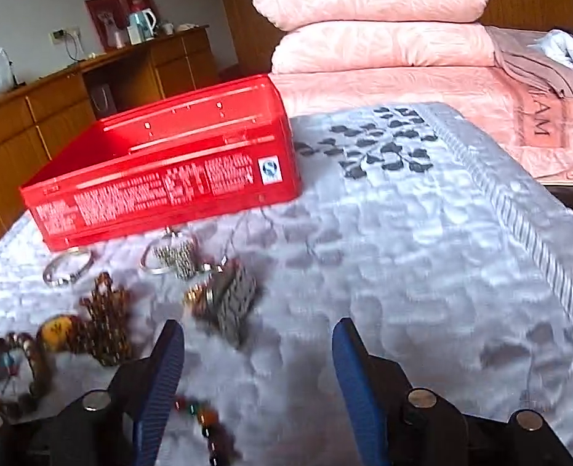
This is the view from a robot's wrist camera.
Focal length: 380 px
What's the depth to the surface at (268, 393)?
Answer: The photo places the surface at (268, 393) at a depth of 16.1 cm.
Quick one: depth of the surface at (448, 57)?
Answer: The surface at (448, 57) sits 85.2 cm from the camera.
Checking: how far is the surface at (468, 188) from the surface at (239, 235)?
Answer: The vector from the surface at (468, 188) to the surface at (239, 235) has a length of 18.1 cm.
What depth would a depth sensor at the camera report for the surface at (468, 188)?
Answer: Along the camera's viewing axis, the surface at (468, 188) is 27.3 cm out.
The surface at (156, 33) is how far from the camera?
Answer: The photo places the surface at (156, 33) at a depth of 226.2 cm.
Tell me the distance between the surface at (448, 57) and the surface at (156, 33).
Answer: The distance of the surface at (448, 57) from the surface at (156, 33) is about 214.3 cm.
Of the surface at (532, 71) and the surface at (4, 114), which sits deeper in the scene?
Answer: Seen from the camera, of the surface at (532, 71) and the surface at (4, 114) the further one is the surface at (4, 114).
